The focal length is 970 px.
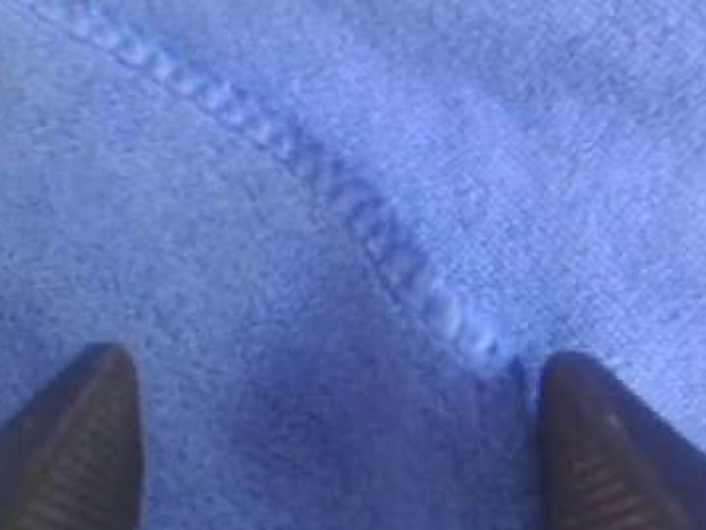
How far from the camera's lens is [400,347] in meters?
0.124

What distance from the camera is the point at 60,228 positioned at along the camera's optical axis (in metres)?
0.133

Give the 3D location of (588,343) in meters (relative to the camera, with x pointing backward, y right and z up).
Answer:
(-0.121, 0.029, -0.009)

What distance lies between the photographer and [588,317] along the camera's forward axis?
0.396 feet

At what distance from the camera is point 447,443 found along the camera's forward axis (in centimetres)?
12.4

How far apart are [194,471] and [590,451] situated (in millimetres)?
54

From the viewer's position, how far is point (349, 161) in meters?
0.125

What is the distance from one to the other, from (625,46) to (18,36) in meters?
0.081

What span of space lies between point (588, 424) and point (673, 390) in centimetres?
2.4

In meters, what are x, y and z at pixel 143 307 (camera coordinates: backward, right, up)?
(-0.131, -0.028, -0.006)

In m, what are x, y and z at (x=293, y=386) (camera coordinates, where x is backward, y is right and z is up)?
(-0.129, -0.008, -0.016)

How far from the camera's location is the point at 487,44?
123 millimetres

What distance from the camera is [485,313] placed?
0.402 feet

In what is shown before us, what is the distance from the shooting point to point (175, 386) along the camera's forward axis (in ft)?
0.429

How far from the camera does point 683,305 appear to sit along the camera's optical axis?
0.119m
